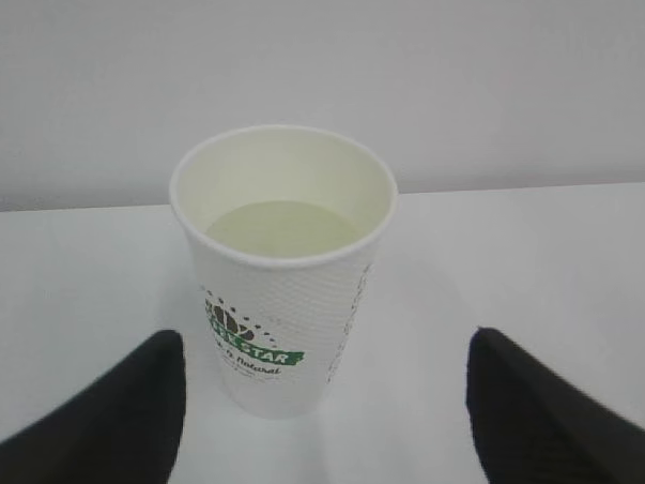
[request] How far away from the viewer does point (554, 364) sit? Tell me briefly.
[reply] Its depth is about 28.3 cm.
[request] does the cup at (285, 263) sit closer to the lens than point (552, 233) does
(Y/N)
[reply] Y
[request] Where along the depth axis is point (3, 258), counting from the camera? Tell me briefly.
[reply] Close to 31.7 cm.
